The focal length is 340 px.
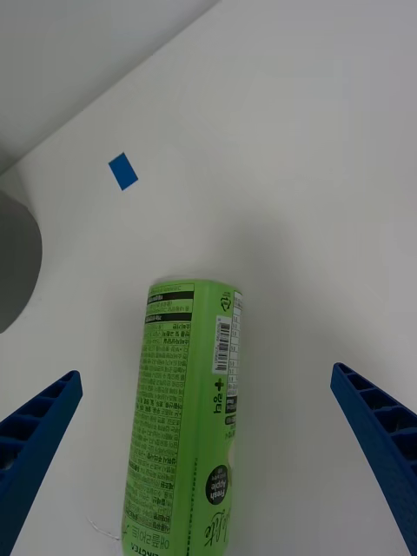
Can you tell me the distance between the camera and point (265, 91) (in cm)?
29.7

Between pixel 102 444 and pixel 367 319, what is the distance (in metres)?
0.215

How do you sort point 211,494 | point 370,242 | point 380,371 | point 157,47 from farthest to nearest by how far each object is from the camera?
point 157,47, point 370,242, point 380,371, point 211,494

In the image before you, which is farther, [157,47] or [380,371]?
[157,47]

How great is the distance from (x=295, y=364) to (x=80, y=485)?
0.616 ft

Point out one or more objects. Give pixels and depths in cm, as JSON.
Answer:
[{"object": "bright green label", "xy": [187, 417], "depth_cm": 18.6}, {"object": "dark gray tapered round bin", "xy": [16, 261], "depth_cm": 29.5}]

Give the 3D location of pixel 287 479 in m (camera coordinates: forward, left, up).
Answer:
(0.218, -0.054, -0.128)

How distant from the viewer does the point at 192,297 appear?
0.659ft

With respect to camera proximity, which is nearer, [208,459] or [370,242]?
[208,459]

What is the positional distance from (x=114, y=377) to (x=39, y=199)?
200mm

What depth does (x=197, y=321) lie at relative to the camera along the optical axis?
0.198 meters

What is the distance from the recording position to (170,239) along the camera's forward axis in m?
0.288

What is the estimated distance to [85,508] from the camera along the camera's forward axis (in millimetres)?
253

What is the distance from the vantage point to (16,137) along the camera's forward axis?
1.176 feet

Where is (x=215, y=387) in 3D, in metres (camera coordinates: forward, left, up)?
(0.194, -0.006, -0.061)

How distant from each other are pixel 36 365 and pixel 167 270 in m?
0.144

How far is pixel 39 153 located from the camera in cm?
36.2

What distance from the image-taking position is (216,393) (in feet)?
0.637
